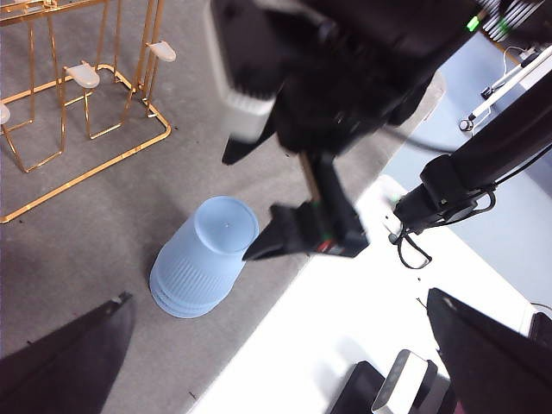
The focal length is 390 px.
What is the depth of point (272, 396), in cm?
42.8
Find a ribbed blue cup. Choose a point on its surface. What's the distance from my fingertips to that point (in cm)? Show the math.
Where the fingertips would meet: pixel (285, 301), depth ≈ 12.3 cm
Ribbed blue cup: pixel (196, 269), depth ≈ 34.8 cm
Forward = object depth - fingertip depth = 34.8 - 12.3 = 22.5 cm
Right of the fingertips ≈ -7.8 cm
Down from the fingertips ≈ 2.6 cm
Straight-line distance = sqrt(forward^2 + right^2 + down^2) = sqrt(22.5^2 + (-7.8)^2 + 2.6^2) = 24.0 cm
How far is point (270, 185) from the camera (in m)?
0.558
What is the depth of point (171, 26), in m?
0.620
